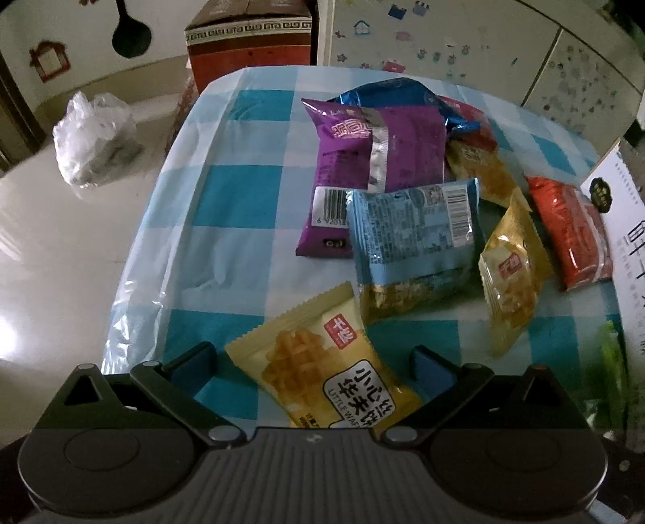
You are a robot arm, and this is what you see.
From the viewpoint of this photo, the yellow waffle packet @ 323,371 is 128 mm away.
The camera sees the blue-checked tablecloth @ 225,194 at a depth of 190 mm.
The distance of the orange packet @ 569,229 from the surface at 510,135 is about 144 mm.
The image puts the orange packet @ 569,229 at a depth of 159 mm.
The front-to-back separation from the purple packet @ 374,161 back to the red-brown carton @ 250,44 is 228 mm.
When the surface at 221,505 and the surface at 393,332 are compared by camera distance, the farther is the surface at 393,332.
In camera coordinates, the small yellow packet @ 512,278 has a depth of 133 mm.
